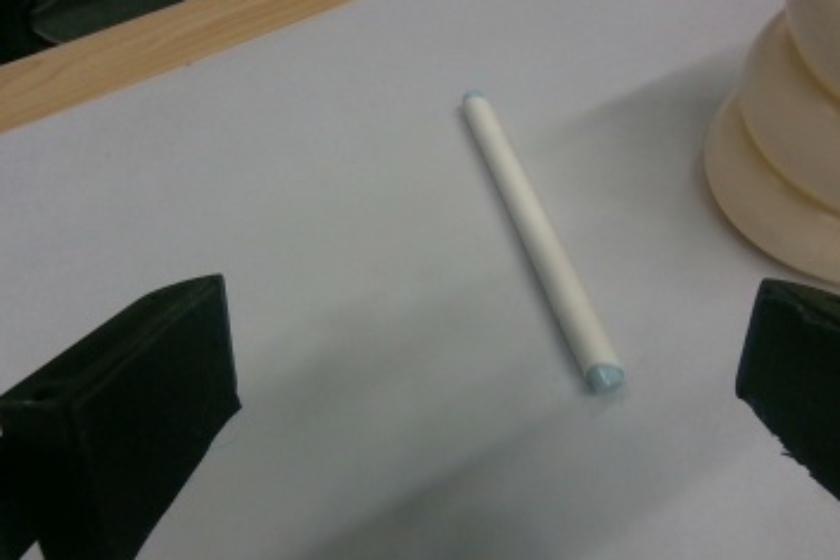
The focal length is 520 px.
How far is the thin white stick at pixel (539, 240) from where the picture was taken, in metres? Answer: 0.192 m.
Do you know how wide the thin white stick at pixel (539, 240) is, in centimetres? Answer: 1.4 cm.
